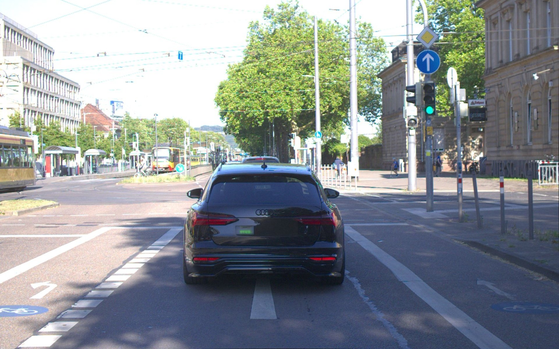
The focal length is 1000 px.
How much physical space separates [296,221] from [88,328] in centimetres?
263

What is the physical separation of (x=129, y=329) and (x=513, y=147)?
153 feet

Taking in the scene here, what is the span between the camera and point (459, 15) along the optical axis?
7881cm

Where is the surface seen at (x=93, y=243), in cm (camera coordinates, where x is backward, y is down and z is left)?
(-1749, 127, 324)

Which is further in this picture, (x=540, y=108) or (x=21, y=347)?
(x=540, y=108)

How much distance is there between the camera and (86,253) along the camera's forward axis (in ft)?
51.2

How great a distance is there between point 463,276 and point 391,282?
106 cm

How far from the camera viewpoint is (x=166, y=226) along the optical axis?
21537 mm

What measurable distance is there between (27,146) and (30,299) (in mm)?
44762

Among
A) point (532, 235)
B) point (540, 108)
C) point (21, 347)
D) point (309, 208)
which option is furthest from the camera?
point (540, 108)

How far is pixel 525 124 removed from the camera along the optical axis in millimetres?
50450

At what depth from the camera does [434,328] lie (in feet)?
29.3

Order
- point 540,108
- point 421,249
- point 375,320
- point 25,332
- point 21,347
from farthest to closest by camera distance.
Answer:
point 540,108 → point 421,249 → point 375,320 → point 25,332 → point 21,347

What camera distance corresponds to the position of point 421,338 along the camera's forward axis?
8.50m

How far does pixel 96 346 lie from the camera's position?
816 centimetres

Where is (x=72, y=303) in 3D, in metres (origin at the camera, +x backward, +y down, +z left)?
(-10.47, 1.38, 2.15)

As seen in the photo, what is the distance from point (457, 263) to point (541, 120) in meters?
35.3

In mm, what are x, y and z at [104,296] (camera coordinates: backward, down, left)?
(-10954, 1371, 1897)

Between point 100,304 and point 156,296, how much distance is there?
2.48 feet

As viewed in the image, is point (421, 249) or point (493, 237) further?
point (493, 237)

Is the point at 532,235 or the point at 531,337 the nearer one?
the point at 531,337

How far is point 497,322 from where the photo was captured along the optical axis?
9.24 metres

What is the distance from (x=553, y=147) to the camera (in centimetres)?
4608
